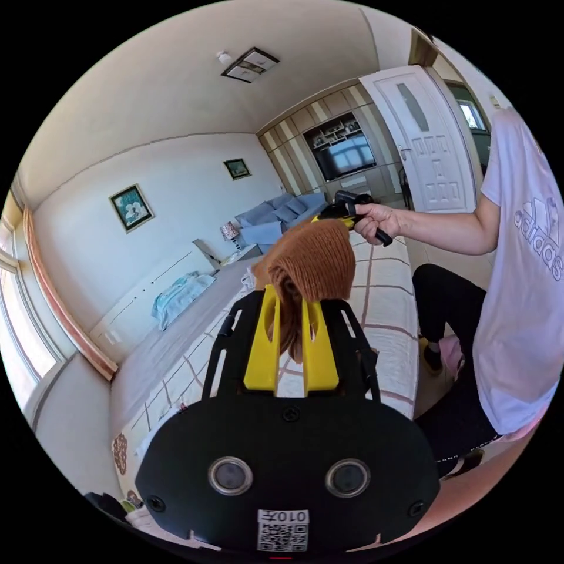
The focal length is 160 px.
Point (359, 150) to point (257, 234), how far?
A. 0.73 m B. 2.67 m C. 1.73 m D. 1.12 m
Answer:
B. 2.67 m
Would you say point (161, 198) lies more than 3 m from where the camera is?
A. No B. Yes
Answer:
A. No
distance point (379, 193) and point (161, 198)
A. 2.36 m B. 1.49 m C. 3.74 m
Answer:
C. 3.74 m
